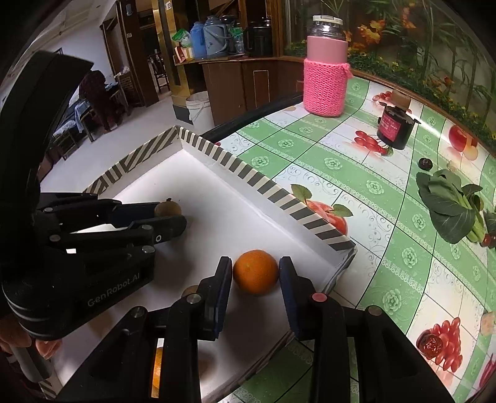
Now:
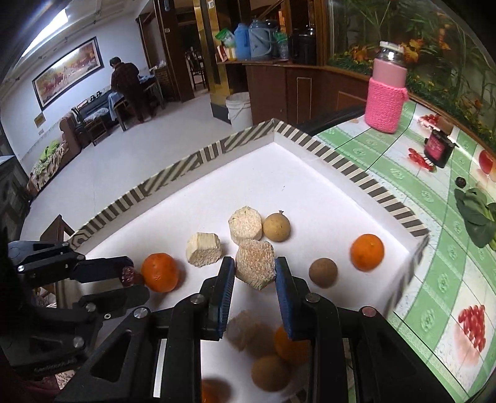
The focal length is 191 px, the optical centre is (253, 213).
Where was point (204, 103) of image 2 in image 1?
[168, 105]
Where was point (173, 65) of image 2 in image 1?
[135, 70]
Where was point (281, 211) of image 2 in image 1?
hidden
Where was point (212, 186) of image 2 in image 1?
hidden
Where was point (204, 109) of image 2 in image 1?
[167, 112]
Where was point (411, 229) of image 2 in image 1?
[330, 241]
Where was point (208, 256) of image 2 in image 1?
hidden
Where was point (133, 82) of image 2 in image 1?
[99, 90]
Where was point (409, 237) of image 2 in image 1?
[330, 251]
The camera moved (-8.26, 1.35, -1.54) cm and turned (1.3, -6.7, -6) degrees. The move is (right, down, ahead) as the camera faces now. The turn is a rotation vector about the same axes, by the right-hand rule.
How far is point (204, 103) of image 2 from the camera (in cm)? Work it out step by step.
In image 1: (168, 105)
Lens distortion: too large to triangulate
Depth ≈ 266.8 cm
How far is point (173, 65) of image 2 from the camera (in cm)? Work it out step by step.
In image 1: (135, 70)
Lens distortion: too large to triangulate
Depth ≈ 236.6 cm
